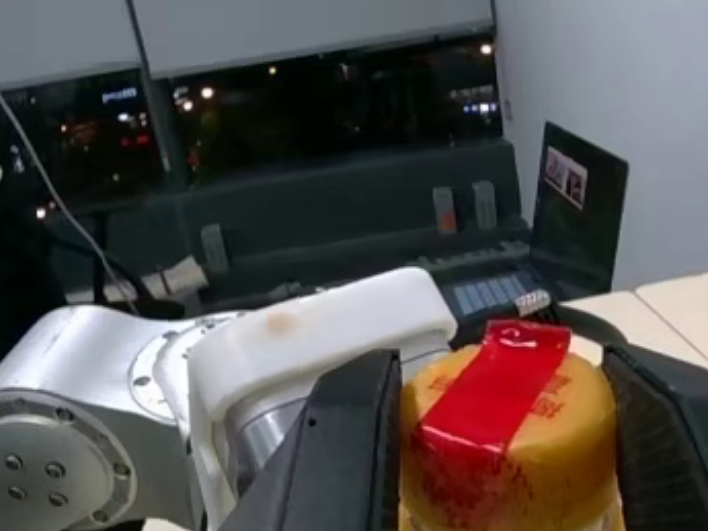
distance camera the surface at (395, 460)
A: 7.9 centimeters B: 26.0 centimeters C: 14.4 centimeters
A

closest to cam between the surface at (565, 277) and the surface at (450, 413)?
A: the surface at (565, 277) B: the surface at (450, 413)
B

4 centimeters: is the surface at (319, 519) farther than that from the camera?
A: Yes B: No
A

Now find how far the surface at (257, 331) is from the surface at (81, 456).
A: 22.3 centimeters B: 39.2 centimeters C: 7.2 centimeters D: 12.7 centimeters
D

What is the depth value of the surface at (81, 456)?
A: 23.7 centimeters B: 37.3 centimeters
A

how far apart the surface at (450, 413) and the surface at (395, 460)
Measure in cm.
1.3 centimeters

